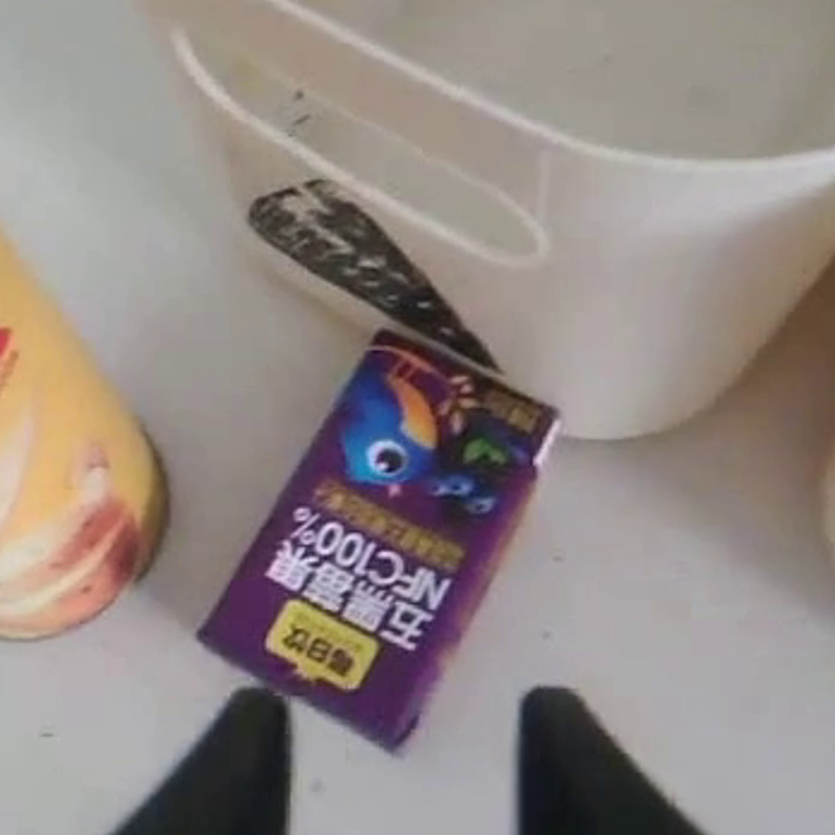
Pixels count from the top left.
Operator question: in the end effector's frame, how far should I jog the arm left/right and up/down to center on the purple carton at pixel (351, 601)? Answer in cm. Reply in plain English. Aligning the claw with the purple carton at pixel (351, 601) in the gripper's frame takes 1.3 centimeters to the left and 4.9 centimeters down.
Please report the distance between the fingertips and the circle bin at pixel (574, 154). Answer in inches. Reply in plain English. From the fingertips, the distance to the circle bin at pixel (574, 154) comes to 3.5 inches.
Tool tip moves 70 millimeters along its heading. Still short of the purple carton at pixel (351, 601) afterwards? yes
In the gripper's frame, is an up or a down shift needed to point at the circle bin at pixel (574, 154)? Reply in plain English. In the gripper frame, pointing straight at the circle bin at pixel (574, 154) requires the gripper to move up.
